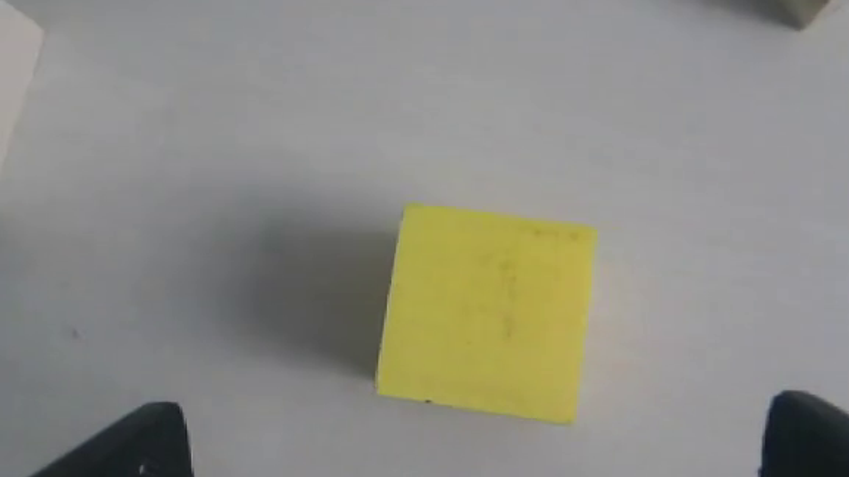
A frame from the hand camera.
Is the yellow cube at pixel (492, 290) within 7.3 millimeters of where the gripper's forward line would pass?
A. No
B. Yes

A

If the gripper moves 200 millimeters straight forward, do its fingertips overshoot the position level with the yellow cube at pixel (492, 290)?
A. Yes
B. No

A

